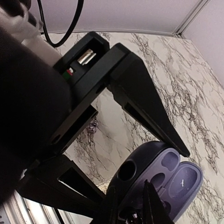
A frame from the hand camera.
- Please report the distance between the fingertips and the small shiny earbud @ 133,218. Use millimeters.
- 20 millimeters
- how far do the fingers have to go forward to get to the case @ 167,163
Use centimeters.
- 1.7 centimeters
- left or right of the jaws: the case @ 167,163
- Right
